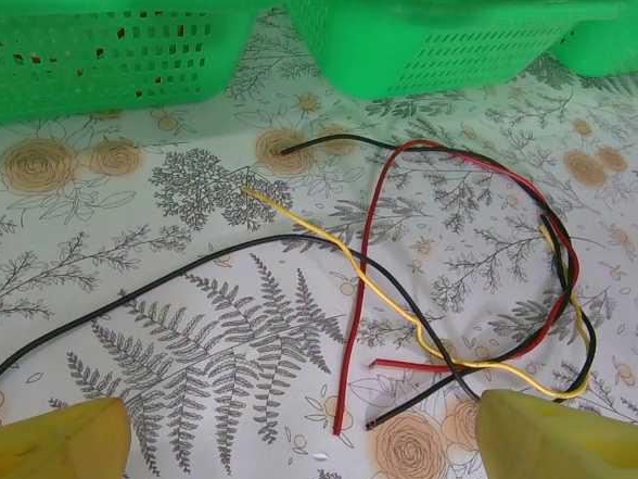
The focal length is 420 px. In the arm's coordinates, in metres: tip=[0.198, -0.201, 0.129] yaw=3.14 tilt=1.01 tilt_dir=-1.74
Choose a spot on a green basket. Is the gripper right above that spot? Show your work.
Green basket: pixel (391, 47)
Spot straight below the gripper: (236, 464)
Offset right in the picture ~ 0.075 m
Offset up in the picture ~ 0.232 m
Picture right, in the arm's axes = (cos(yaw), sin(yaw)) = (cos(3.14), sin(3.14)) = (-1.000, 0.002)
Picture up, in the arm's axes = (-sin(yaw), cos(yaw)) = (-0.002, -1.000)
Move = offset right * picture right + offset up * picture up = 0.075 * (-1.000, 0.002) + 0.232 * (-0.002, -1.000) = (-0.075, -0.232) m
New position = tip + move = (0.198, -0.201) + (-0.075, -0.232) = (0.123, -0.433) m
Length of the move = sqrt((-0.075)**2 + (-0.232)**2) = 0.244 m
Lined up (within 0.02 m)? 0.244 >= 0.02, so no
